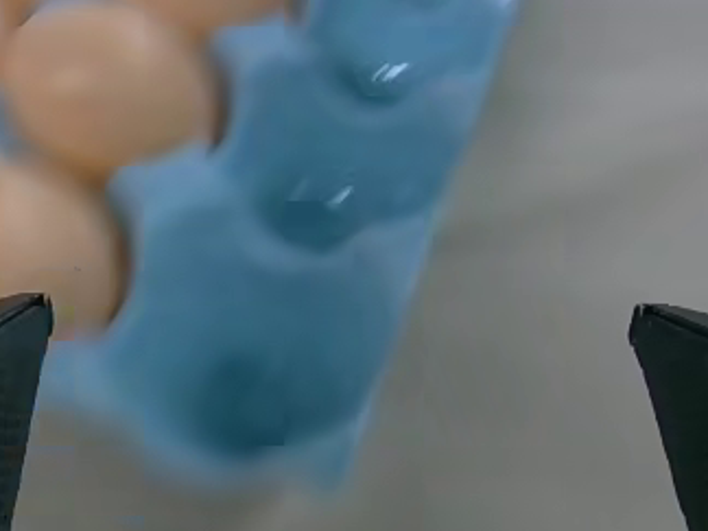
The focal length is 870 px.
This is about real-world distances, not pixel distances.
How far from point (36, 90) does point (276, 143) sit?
47mm

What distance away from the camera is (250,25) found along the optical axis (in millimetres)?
185

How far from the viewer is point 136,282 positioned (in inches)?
5.58

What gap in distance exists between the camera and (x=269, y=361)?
14.3 cm

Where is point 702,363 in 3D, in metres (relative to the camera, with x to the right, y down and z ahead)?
(0.036, 0.010, 0.091)

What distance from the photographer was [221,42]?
7.07 inches

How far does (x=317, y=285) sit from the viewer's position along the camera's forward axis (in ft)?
0.488

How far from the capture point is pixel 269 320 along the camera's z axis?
145mm

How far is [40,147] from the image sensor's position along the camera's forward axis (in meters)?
0.157

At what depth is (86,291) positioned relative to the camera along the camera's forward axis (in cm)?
13.9

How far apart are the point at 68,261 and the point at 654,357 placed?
89 mm

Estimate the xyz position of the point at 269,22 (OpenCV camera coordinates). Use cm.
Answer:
(-1.8, -5.2, 18.6)

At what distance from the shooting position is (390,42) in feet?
0.670

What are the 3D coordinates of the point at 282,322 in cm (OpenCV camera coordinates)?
(-1.2, 1.0, 14.6)
